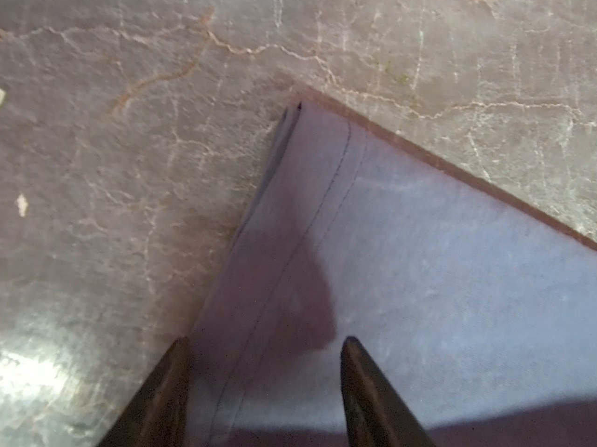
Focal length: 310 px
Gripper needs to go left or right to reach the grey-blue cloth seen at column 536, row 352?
To line up with the grey-blue cloth seen at column 536, row 352, the gripper must shift right.
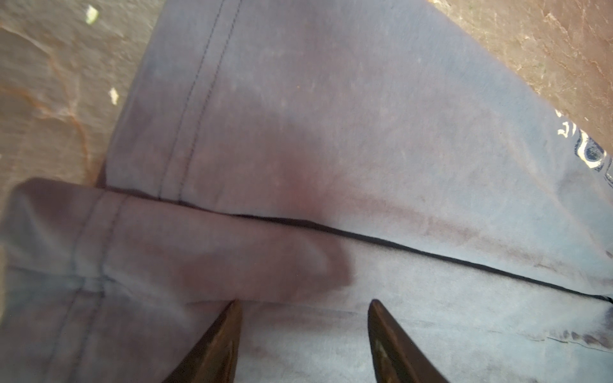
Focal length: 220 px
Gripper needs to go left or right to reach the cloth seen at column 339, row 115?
To line up with the cloth seen at column 339, row 115, the gripper must shift right.
